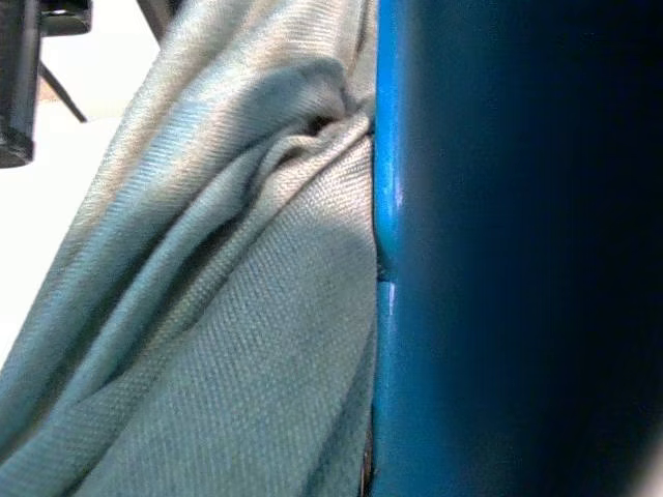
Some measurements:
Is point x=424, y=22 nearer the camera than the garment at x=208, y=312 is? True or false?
false
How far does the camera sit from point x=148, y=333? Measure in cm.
The depth is 6.7 cm.
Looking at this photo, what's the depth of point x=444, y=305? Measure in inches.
It's 3.1 in away.
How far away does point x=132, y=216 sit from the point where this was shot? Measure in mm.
That's 68 mm.
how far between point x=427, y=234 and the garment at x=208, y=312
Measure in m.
Best guess: 0.041 m.
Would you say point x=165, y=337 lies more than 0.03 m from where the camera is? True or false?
true
